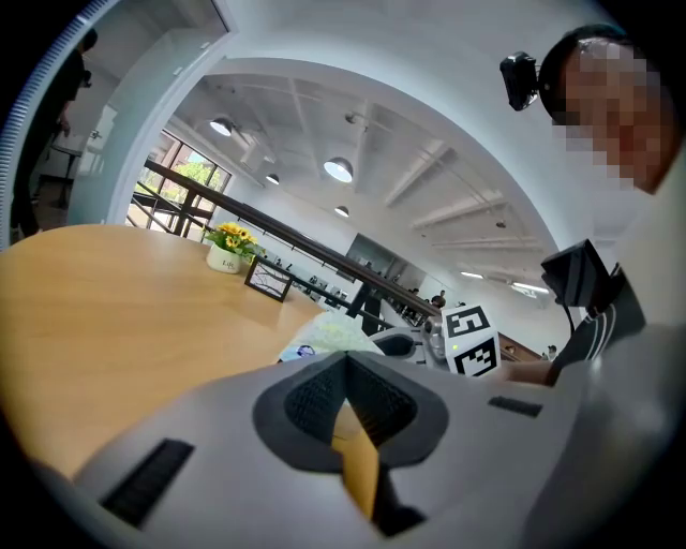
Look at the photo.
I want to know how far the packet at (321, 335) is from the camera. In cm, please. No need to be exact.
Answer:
About 19 centimeters.
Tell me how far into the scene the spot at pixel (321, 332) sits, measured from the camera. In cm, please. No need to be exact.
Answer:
Estimated at 19 centimeters.
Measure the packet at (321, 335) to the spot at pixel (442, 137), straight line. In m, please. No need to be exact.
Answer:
roughly 1.29 meters
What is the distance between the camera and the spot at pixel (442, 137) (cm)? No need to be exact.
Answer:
About 76 centimeters from the camera.
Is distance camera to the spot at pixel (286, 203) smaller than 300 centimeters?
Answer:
No.
